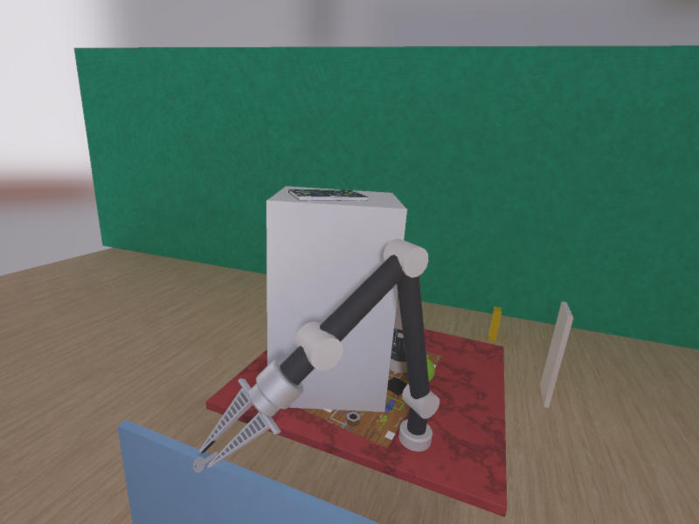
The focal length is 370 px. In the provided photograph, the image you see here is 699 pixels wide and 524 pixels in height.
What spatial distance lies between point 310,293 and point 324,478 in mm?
1431

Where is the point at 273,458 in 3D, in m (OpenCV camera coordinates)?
(-0.402, 1.047, 1.988)

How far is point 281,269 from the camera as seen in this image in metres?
0.874

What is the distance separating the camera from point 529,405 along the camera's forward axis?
2.540 metres

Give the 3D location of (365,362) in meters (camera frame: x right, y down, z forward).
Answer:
(0.041, 0.257, 0.954)

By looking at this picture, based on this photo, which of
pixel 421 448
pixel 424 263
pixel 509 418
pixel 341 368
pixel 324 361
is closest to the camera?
pixel 324 361

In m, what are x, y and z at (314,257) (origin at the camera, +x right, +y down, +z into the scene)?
(-0.082, -0.011, 0.866)

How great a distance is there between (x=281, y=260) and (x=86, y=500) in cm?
172.3

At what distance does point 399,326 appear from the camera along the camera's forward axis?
1131 mm

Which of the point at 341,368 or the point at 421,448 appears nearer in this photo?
the point at 421,448

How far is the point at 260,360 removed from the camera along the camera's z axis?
1.200 m

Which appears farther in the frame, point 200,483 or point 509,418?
point 509,418

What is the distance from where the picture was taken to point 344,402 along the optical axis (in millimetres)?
990

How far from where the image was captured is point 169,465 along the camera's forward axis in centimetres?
73.2

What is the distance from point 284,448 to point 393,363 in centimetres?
123.7

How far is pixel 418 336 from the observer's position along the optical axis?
0.775 meters

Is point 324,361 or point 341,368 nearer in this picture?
point 324,361

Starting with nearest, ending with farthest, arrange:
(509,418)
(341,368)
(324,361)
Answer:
(324,361) → (341,368) → (509,418)

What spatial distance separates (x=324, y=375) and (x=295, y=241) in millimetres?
361

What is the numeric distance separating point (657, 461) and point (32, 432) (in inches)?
138.09

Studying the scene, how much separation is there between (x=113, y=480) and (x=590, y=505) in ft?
7.653

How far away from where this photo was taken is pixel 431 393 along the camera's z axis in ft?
2.810

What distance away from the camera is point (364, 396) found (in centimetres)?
98.6
